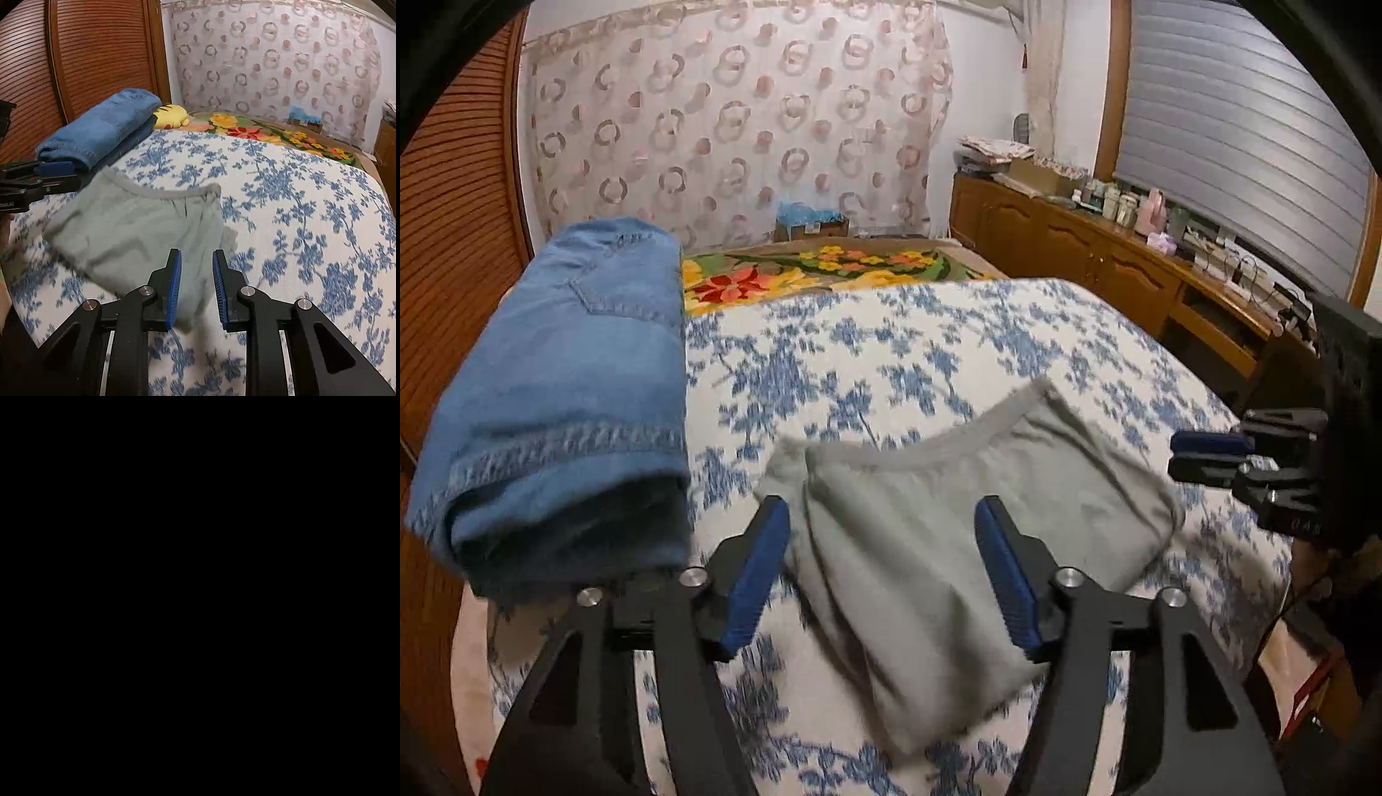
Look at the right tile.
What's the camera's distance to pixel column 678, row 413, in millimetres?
162mm
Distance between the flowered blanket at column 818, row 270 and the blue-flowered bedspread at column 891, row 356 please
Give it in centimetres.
92.0cm
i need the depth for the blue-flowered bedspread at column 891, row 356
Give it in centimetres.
29.9cm
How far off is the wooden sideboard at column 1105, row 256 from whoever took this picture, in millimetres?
1242mm
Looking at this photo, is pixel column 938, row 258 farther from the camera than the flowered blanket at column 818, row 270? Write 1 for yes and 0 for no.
1
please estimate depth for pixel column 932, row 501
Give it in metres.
0.180m
